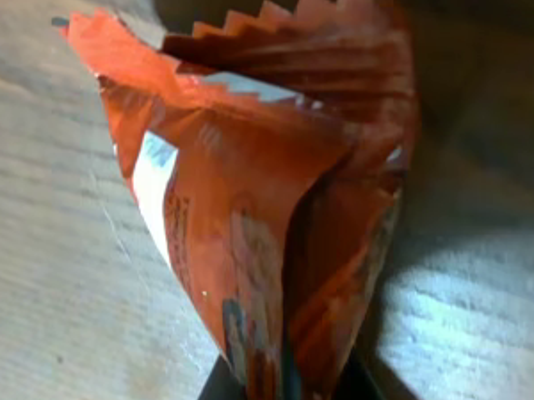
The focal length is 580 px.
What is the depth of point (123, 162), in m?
0.088
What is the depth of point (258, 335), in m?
0.070
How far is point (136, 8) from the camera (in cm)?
8.8
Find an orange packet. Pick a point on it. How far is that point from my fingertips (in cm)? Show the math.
Where the fingertips would meet: pixel (273, 366), depth ≈ 9.5 cm
Orange packet: pixel (262, 114), depth ≈ 7.6 cm
Forward = object depth − fingertip depth = 7.6 − 9.5 = -1.9 cm
Right of the fingertips ≈ -0.1 cm
Down from the fingertips ≈ -4.0 cm
Distance = √(forward² + right² + down²) = √((-1.9)² + (-0.1)² + (-4.0)²) = 4.4 cm
